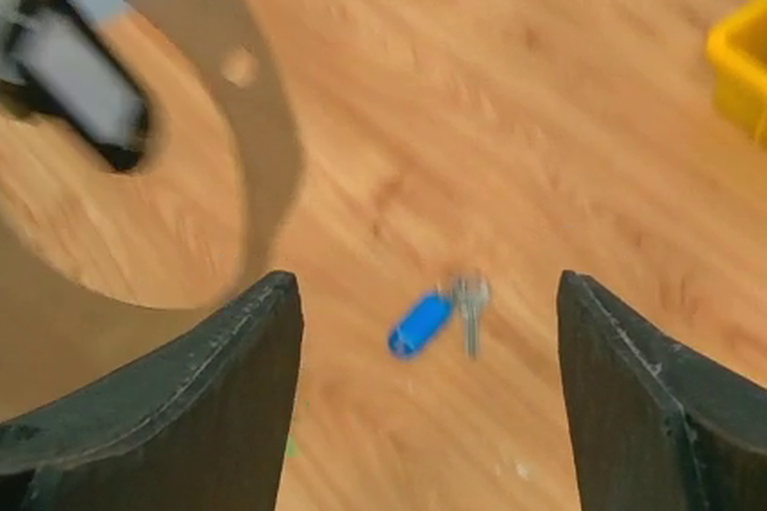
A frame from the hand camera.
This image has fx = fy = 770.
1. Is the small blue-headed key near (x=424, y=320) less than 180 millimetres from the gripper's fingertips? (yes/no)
no
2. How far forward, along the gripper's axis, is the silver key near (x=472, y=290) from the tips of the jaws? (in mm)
roughly 186 millimetres
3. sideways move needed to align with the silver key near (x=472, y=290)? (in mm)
right by 32 millimetres
